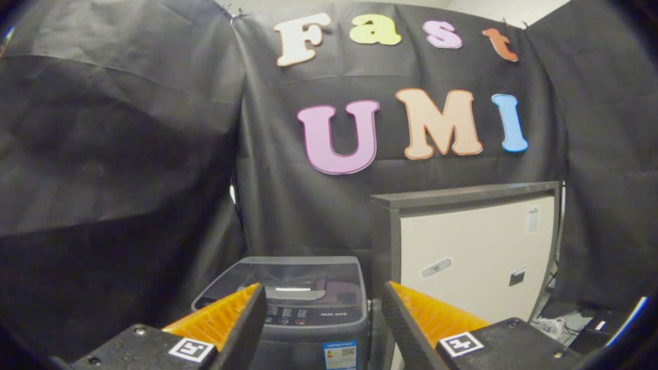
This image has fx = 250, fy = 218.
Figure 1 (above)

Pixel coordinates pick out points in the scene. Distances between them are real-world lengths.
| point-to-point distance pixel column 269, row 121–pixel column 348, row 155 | 16.2 centimetres |
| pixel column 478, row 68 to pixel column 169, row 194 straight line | 63.7 centimetres |
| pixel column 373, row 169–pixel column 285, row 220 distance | 18.4 centimetres |
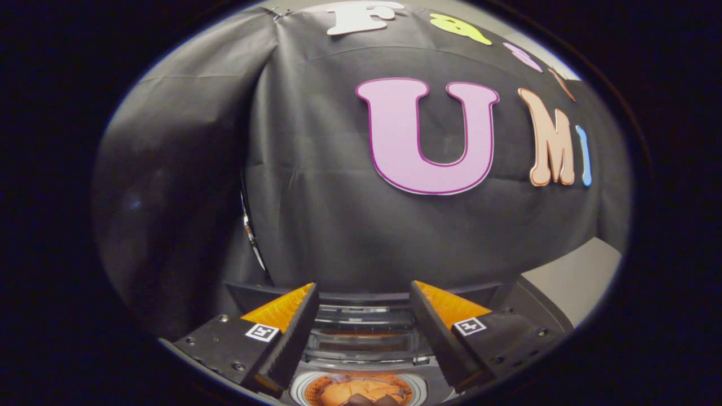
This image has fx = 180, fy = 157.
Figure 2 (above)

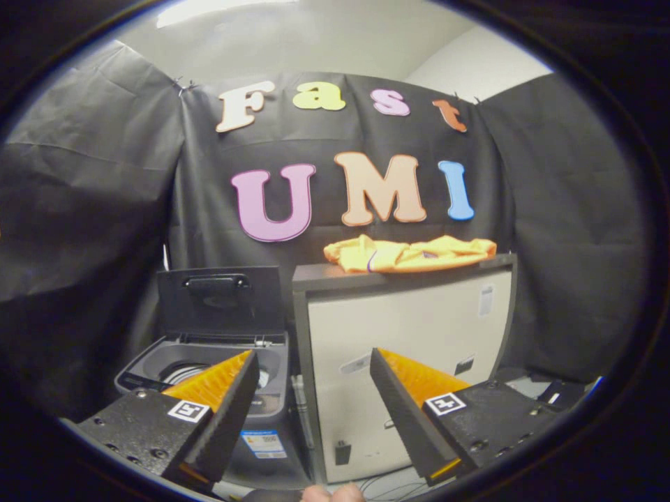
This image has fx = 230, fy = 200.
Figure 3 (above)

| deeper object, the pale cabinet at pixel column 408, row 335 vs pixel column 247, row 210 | pixel column 247, row 210 |
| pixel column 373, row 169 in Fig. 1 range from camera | 41.8 centimetres |
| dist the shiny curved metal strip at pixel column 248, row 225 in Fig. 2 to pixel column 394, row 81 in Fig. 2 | 47.3 centimetres |
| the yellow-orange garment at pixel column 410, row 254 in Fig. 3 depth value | 27.5 centimetres |
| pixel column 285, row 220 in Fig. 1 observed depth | 42.4 centimetres |
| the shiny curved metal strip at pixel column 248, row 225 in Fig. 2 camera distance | 34.3 centimetres |
